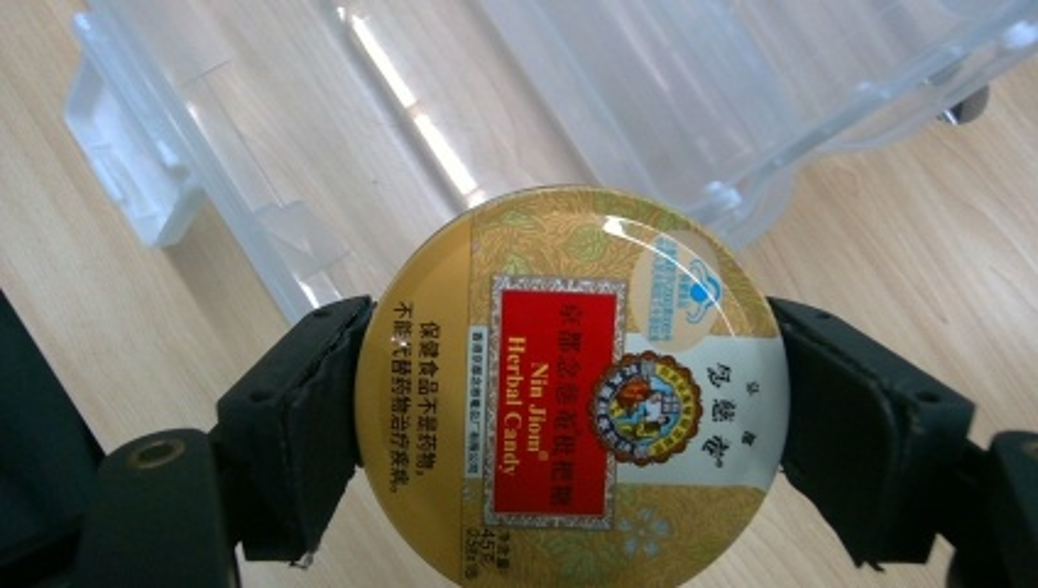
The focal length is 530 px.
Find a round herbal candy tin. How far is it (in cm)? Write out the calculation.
Pixel: (574, 385)
Opposite edges: (358, 385), (787, 385)
Apparent size = 787 - 358 = 429 px
Real size ≈ 6.5 cm
Depth = focal length * real size / apparent size = 530 * 6.5 / 429 = 8.0 cm
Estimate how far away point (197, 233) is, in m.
0.269
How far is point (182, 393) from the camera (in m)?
0.260
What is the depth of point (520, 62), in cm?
29.9
